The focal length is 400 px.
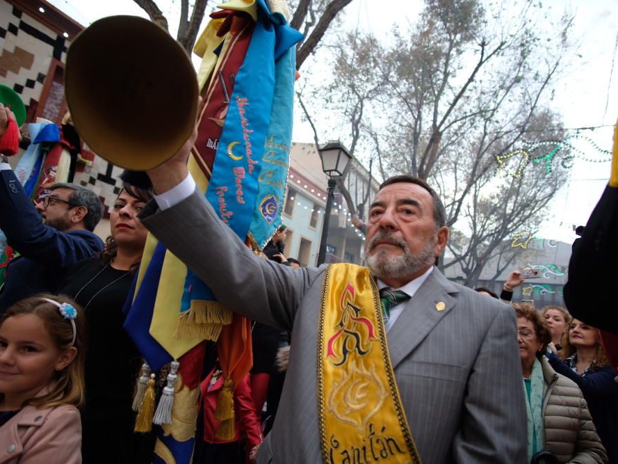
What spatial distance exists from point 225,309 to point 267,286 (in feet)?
0.63

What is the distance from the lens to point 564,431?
2492 millimetres

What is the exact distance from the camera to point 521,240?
1632cm

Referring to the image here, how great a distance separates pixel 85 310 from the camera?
212 cm

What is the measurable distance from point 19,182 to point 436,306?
7.82 ft

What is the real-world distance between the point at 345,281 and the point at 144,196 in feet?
4.05

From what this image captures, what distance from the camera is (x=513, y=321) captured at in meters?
1.60

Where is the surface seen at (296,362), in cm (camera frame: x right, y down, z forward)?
(-5, 53, 161)

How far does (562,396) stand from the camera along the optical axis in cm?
263

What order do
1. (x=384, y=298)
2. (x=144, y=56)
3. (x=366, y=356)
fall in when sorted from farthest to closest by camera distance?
(x=384, y=298) > (x=366, y=356) > (x=144, y=56)

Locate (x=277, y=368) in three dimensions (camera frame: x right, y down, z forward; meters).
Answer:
(-0.26, 1.11, 3.24)

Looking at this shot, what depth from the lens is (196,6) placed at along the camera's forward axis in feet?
16.6

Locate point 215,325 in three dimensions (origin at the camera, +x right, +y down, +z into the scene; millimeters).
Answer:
(-367, 370, 1564)

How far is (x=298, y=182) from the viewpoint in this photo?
73.0 ft

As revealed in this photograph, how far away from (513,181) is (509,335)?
16.5 metres

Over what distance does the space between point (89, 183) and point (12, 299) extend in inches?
164

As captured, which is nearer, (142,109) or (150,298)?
(142,109)

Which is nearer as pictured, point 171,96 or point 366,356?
point 171,96

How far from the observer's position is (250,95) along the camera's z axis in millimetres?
1645

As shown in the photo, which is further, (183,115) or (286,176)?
(286,176)

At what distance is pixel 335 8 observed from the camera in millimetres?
5635

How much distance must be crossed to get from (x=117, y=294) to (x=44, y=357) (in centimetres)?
44

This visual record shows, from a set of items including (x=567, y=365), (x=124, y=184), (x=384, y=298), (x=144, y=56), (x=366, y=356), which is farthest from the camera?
(x=567, y=365)
